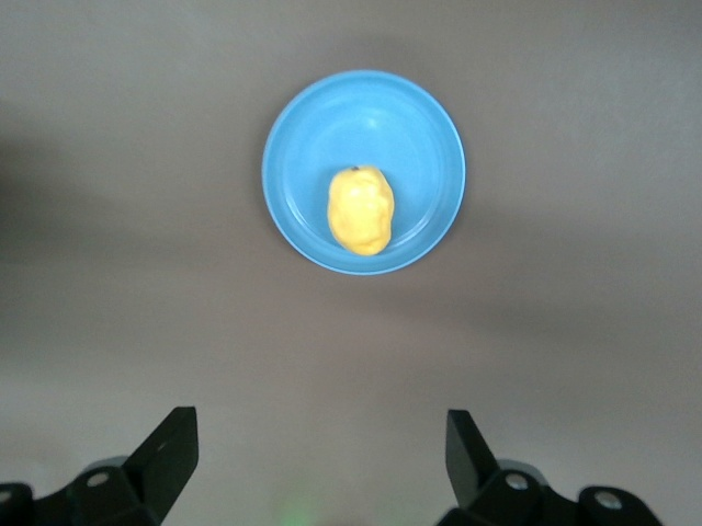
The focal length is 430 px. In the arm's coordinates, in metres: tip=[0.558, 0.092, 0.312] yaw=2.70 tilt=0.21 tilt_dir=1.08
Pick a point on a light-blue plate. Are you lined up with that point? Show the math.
Light-blue plate: pixel (357, 117)
Where the gripper would land: (342, 239)
Error right in the picture ≈ 0.015 m
Error up in the picture ≈ 0.113 m
Picture right, in the arm's axes = (cos(yaw), sin(yaw)) = (cos(2.70), sin(2.70)) = (-0.904, 0.427)
Picture up, in the arm's axes = (-sin(yaw), cos(yaw)) = (-0.427, -0.904)
Move = error right × picture right + error up × picture up = 0.015 × (-0.904, 0.427) + 0.113 × (-0.427, -0.904) = (-0.062, -0.096) m
Target = tip + move = (0.558, 0.092) + (-0.062, -0.096) = (0.496, -0.004) m
Length of the move = √((-0.062)² + (-0.096)²) = 0.114 m
Lined up (within 0.02 m)? 0.114 ≥ 0.02, so no
